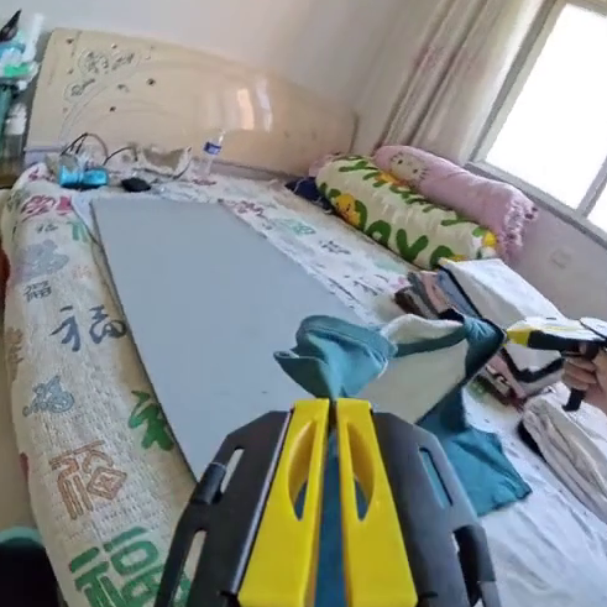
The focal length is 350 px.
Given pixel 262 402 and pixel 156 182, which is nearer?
pixel 262 402

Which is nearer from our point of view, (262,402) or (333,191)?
(262,402)

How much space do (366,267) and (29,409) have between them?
3.222ft

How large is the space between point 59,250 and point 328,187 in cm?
136.8

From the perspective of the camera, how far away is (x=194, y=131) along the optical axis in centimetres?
175.7

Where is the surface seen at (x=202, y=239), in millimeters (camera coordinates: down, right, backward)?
(-171, -257, -882)

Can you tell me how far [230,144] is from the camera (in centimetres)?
194.0

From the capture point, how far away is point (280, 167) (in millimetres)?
2208

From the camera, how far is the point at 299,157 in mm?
2264

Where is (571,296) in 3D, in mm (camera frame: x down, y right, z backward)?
(-121, 1393, -1509)

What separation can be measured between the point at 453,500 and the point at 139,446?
35.6cm

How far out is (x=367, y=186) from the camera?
5.400 ft

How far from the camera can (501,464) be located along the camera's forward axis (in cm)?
42.8

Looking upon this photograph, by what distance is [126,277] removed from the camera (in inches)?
23.97

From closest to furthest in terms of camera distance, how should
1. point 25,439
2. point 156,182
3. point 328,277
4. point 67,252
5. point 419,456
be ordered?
1. point 419,456
2. point 25,439
3. point 67,252
4. point 328,277
5. point 156,182

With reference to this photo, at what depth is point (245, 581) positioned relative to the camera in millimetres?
53

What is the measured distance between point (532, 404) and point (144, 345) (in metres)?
0.698

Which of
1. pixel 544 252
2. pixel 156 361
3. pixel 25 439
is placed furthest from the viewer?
pixel 544 252

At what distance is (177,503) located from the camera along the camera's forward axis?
0.284 meters

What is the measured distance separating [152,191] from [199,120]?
784mm

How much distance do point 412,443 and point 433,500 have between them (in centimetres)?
2.1

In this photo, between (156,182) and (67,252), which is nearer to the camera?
(67,252)

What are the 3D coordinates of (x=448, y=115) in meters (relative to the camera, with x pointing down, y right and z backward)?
(-1.154, 0.805, -1.840)
